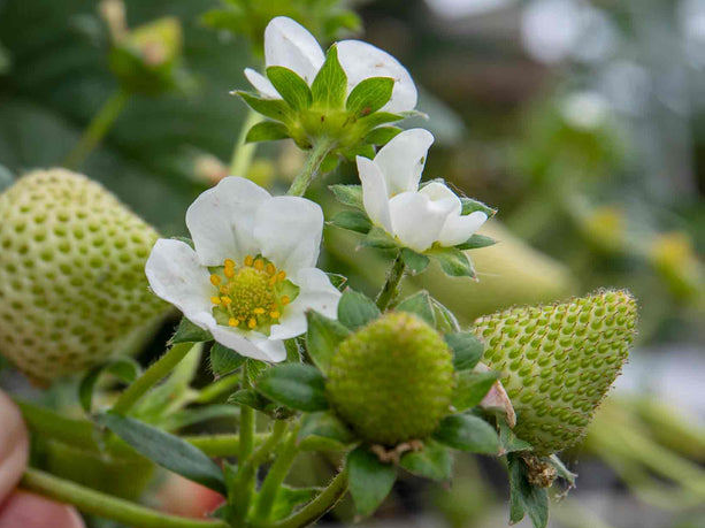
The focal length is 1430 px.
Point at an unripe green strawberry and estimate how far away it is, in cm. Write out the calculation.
Location: (61, 275)
Endpoints: (61, 169), (63, 374)
Size in the image = sqrt((63 - 61)^2 + (374 - 169)^2) = 205 px
Actual size ≈ 3.2 cm
Distance = focal length * actual size / size in the image = 1430 * 3.2 / 205 = 22.3 cm
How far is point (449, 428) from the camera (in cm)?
18.0
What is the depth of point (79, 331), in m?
0.226
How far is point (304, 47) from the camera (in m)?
0.197
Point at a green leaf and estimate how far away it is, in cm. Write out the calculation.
Location: (166, 450)
Endpoints: (97, 414), (224, 482)
Size in the image = sqrt((224 - 97)^2 + (482 - 414)^2) = 144 px
Actual size ≈ 2.0 cm
Distance = focal length * actual size / size in the image = 1430 * 2.0 / 144 = 19.9 cm
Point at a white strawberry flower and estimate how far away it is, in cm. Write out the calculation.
Location: (246, 268)
Endpoints: (161, 238), (334, 314)
Size in the image = sqrt((334 - 161)^2 + (314 - 238)^2) = 189 px
Actual size ≈ 2.5 cm
Distance = focal length * actual size / size in the image = 1430 * 2.5 / 189 = 18.9 cm
